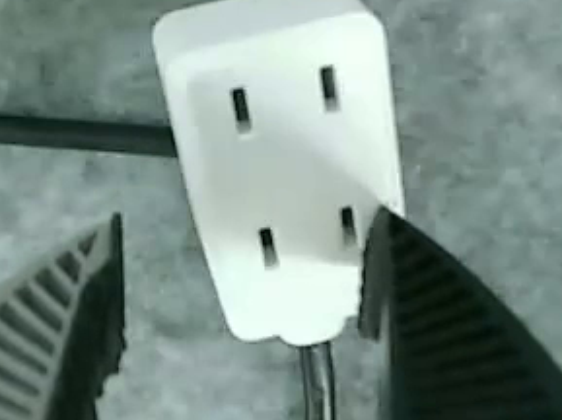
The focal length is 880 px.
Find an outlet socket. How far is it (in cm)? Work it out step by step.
Position in the image: (277, 152)
Edges: (188, 190), (398, 141)
Size in pixels = sqrt((398 - 188)^2 + (190 - 141)^2) = 216 px
Real size: about 2.9 cm
Distance = focal length * real size / size in pixels = 880 * 2.9 / 216 = 11.8 cm
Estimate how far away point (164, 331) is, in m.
0.150
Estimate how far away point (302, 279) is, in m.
0.127
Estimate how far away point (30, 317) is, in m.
0.102
